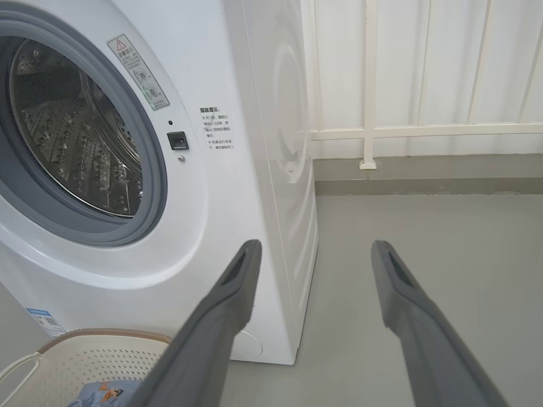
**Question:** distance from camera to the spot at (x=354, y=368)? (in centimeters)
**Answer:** Roughly 49.5 cm.

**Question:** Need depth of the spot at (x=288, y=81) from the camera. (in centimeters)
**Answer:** The depth is 45.7 cm.

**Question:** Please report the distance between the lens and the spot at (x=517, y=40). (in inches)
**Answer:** Roughly 30.8 in from the viewpoint.

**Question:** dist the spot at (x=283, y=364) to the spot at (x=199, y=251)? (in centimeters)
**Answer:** Best guess: 27.6 cm.

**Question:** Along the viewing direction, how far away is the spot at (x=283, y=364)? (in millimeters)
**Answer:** I'd estimate 509 mm.

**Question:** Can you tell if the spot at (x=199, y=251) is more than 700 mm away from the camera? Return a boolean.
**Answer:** false

